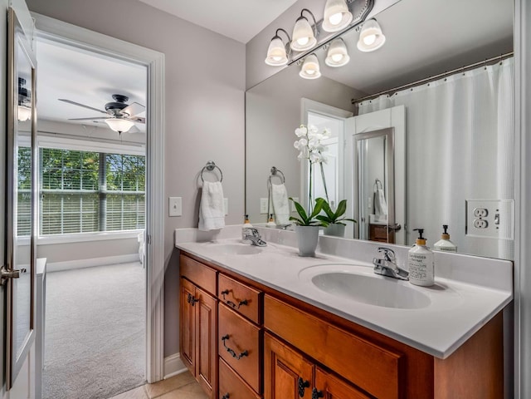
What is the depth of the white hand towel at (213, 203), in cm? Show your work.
Edges: (213, 181), (210, 231)
Real size ≈ 34.6 cm
Size in pixels = √((213 - 210)² + (231 - 181)²) = 50 px
Focal length ≈ 280 px
Depth = focal length · real size / size in pixels = 280 · 34.6 / 50 = 193.8 cm
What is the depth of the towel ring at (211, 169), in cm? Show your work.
Edges: (199, 173), (223, 173)
Real size ≈ 16.9 cm
Size in pixels = 223 - 199 = 24 px
Depth = focal length · real size / size in pixels = 280 · 16.9 / 24 = 197.2 cm
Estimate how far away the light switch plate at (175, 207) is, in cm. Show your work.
Edges: (175, 196), (175, 216)
Real size ≈ 13.6 cm
Size in pixels = 216 - 196 = 20 px
Depth = focal length · real size / size in pixels = 280 · 13.6 / 20 = 190.4 cm
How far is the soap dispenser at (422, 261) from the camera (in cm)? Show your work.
Edges: (421, 228), (421, 286)
Real size ≈ 20.9 cm
Size in pixels = 286 - 228 = 58 px
Depth = focal length · real size / size in pixels = 280 · 20.9 / 58 = 100.9 cm
